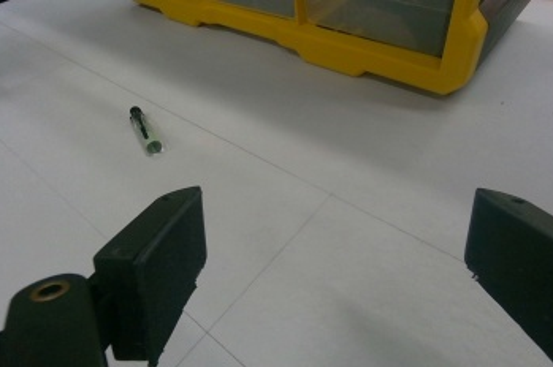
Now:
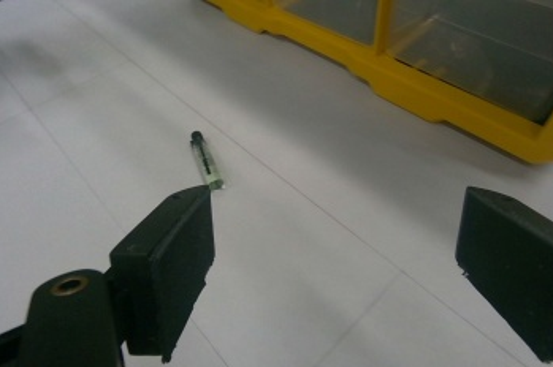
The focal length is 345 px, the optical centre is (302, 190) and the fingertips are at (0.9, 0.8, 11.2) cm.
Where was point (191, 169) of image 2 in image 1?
[132, 141]
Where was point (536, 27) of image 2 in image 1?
out of view
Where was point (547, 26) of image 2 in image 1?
out of view
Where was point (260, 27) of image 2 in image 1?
[196, 20]
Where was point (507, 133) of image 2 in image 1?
[417, 69]
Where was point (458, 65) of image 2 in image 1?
[373, 23]
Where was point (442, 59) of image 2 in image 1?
[359, 20]
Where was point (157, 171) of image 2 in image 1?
[98, 146]
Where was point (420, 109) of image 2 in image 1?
[344, 66]
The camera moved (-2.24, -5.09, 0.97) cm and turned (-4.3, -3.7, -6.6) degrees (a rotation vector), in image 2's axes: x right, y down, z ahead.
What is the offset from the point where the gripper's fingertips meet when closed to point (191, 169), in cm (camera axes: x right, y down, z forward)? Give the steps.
In image 1: (132, 141)
Lens distortion: small
Without the rotation = (132, 141) rotated by (4.3, 3.7, 6.6) degrees = (165, 98)
Disparity in y = 98 − 169 = -71 px
Pixels from centre = 98 − 190 = -92 px
Depth = (focal length × move down − pixels from centre × move ahead) / disparity = (345 × (-5.09) − (-92) × 0.97) / (-71) = (-1756.05 − (-89.24)) / (-71) = -1666.81 / (-71) = 23.5 cm
Right of the camera = (x − centre x) × depth / focal length = (191 − 302) × 23.5 / 345 = -7.6 cm
Down from the camera = (y − centre y) × depth / focal length = (169 − 190) × 23.5 / 345 = -1.4 cm
From the fingertips = (right, down, depth) − fingertips = (-7.6, -1.4, 23.5) − (0.9, 0.8, 11.2) = (-8.5, -2.2, 12.3) cm
Between the fingers? no
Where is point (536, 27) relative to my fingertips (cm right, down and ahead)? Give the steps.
In image 1: out of view, so can't triangulate
Estimated depth ≈ 16.9 cm
Right of the camera ≈ 11.6 cm
Down from the camera ≈ -8.1 cm
From the fingertips = (right, down, depth) − fingertips = (11.6, -8.1, 16.9) − (0.9, 0.8, 11.2) = (10.7, -8.9, 5.7) cm
Between the fingers? no
